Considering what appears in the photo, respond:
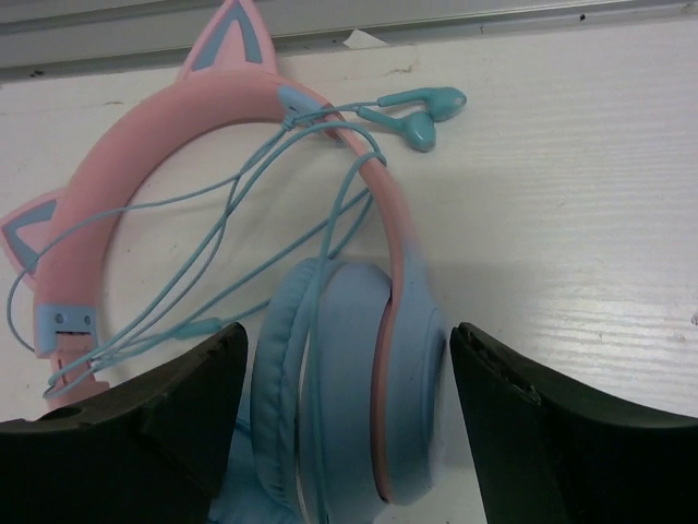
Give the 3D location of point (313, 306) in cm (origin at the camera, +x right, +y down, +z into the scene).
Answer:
(-1.1, 1.2, 13.1)

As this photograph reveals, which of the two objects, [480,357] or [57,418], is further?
[480,357]

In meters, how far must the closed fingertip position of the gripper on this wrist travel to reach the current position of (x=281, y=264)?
0.06

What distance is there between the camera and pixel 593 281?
166 mm

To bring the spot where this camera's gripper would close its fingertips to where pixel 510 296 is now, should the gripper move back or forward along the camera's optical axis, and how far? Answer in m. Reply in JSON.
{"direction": "forward", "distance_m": 0.025}

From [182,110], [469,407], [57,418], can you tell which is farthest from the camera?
[182,110]

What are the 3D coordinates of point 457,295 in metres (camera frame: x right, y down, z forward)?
(0.046, 0.012, 0.179)

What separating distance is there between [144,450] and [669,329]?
0.18 meters

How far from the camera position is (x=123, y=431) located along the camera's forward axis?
0.07 m

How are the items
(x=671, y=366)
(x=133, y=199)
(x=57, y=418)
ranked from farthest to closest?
(x=133, y=199) → (x=671, y=366) → (x=57, y=418)

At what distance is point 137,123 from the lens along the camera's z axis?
0.20 m

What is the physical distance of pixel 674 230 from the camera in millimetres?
160

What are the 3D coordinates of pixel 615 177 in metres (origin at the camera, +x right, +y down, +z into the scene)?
(0.105, -0.035, 0.165)

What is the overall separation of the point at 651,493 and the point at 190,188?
0.685 ft

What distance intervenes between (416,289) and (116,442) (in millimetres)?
99

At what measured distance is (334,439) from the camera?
0.12m

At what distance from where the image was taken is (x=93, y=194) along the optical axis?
0.20 meters

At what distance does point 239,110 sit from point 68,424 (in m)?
0.17

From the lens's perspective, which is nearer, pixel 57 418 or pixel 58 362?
pixel 57 418

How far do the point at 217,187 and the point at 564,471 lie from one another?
0.19 metres

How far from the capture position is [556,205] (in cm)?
17.0

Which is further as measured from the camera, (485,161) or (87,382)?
(87,382)

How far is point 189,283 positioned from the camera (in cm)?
21.1

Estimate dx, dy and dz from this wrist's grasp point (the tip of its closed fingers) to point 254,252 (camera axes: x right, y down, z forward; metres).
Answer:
(-0.042, -0.030, 0.054)

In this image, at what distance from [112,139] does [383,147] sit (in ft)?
0.41

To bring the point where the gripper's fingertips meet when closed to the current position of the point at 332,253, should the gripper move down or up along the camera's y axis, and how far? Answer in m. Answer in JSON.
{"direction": "up", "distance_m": 0.029}

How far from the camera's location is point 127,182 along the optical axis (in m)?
0.21
